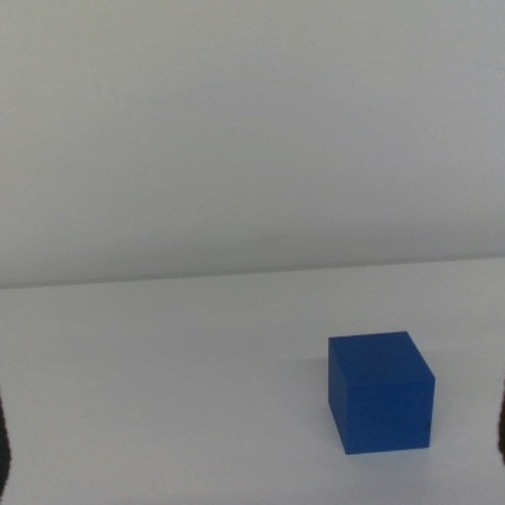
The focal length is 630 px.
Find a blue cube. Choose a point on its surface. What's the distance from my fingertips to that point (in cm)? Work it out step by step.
Where the fingertips would meet: at (254, 408), depth ≈ 11.9 cm
Blue cube: at (382, 393), depth ≈ 35.6 cm
Ahead = object depth - fingertip depth = 35.6 - 11.9 = 23.7 cm
Right of the fingertips ≈ 7.9 cm
Down from the fingertips ≈ 4.9 cm
Distance = √(ahead² + right² + down²) = √(23.7² + 7.9² + 4.9²) = 25.5 cm
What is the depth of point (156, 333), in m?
0.511
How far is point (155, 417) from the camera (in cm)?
41.7
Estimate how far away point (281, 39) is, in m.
0.552
